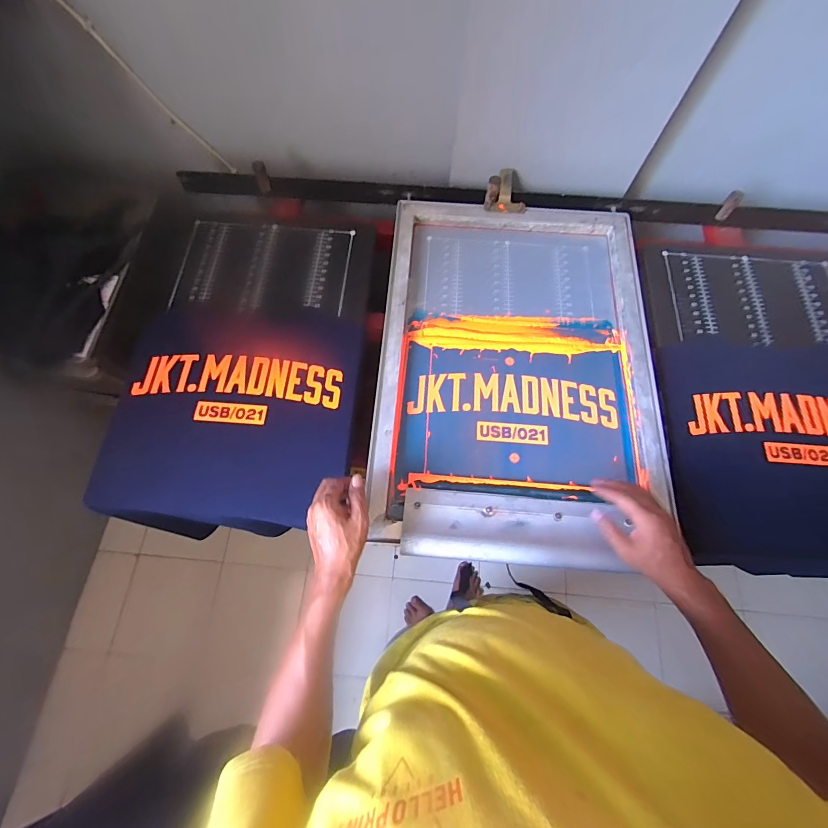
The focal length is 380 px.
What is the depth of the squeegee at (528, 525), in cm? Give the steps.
Opposite edges: (400, 548), (629, 568)
Physical size ≈ 32.8 cm
Size in the image = √((629 − 400)² + (568 − 548)²) = 230 px
Distance from the camera = focal length × physical size ÷ size in the image = 380 × 32.8 ÷ 230 = 54.2 cm
